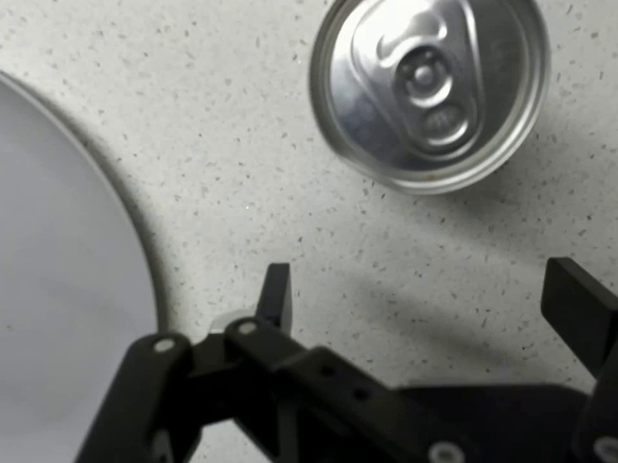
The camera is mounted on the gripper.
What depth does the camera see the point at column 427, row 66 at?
The point at column 427, row 66 sits about 10.4 centimeters away.
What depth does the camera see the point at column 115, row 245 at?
The point at column 115, row 245 sits about 24.4 centimeters away.
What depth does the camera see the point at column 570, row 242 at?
The point at column 570, row 242 sits about 21.2 centimeters away.
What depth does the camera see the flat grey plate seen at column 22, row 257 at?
The flat grey plate seen at column 22, row 257 sits about 25.8 centimeters away.
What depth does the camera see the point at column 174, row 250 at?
The point at column 174, row 250 sits about 24.6 centimeters away.
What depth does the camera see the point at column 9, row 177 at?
The point at column 9, row 177 sits about 24.5 centimeters away.
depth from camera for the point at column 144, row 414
Depth: 8.6 centimeters.
